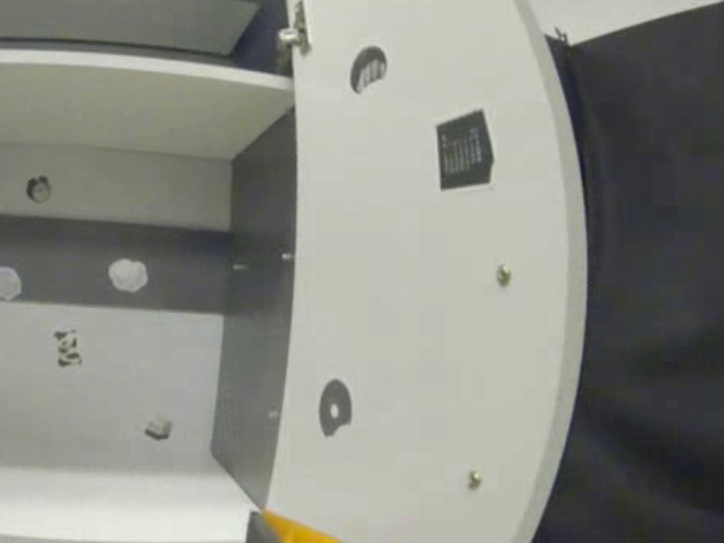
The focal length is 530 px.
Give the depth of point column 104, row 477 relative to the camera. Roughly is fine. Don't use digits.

forty-eight centimetres

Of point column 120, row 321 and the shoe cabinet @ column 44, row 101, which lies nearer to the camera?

the shoe cabinet @ column 44, row 101

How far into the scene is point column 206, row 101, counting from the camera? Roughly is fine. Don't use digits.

forty-six centimetres

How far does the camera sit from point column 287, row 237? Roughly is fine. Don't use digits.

forty-seven centimetres

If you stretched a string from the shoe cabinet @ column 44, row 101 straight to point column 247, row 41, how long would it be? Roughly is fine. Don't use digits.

twenty-eight centimetres

